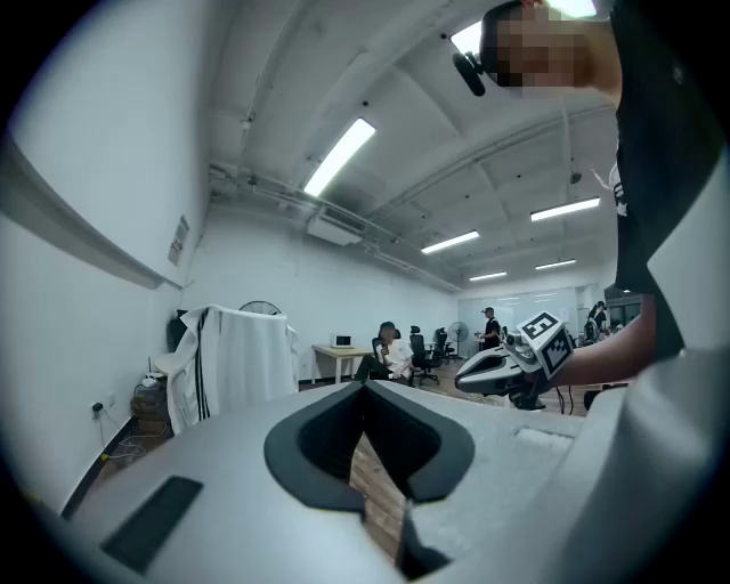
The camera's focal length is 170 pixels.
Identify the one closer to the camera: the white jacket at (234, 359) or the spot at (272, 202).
That's the white jacket at (234, 359).

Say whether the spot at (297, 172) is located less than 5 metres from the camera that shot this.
yes

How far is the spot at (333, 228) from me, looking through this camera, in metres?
The camera is 3.004 metres from the spot at (333, 228).

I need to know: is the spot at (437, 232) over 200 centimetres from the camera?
yes

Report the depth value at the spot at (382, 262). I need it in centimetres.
Looks like 455.7 centimetres.

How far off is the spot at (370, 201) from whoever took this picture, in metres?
Approximately 3.081 metres.

